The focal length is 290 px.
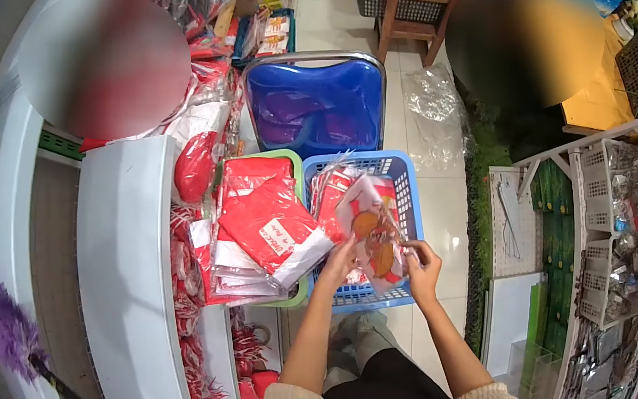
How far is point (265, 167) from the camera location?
742mm

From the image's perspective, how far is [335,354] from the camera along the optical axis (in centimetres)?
117.1

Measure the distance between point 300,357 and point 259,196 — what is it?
396mm

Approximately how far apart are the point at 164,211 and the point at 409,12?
3.848 ft

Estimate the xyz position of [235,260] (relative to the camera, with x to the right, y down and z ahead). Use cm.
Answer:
(-20.1, 14.4, 64.9)

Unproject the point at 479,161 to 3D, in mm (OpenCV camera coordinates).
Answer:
(779, -194, 1226)

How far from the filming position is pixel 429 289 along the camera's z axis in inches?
18.15

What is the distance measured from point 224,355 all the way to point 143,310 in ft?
1.38

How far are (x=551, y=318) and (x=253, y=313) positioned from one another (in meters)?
1.44

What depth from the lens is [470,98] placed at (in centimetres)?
121.8

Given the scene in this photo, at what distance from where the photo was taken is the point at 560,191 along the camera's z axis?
36.36 inches

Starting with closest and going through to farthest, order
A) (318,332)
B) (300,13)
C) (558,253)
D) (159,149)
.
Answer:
(318,332) < (159,149) < (558,253) < (300,13)

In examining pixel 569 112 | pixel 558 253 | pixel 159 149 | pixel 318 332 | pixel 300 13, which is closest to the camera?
pixel 318 332

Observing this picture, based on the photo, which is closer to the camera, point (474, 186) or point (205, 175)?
point (205, 175)

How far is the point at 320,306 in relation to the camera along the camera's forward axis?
500 mm

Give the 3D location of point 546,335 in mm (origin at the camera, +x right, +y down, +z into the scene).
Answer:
(1095, 676, 939)

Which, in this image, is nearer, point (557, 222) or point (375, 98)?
point (375, 98)

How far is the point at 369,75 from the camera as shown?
1.941 feet

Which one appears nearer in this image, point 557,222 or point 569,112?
point 569,112

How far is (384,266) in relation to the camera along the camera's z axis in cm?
54.4

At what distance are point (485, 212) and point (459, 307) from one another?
49.2 centimetres

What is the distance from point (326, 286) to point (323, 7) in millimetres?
1620

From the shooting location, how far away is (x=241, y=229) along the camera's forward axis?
660mm
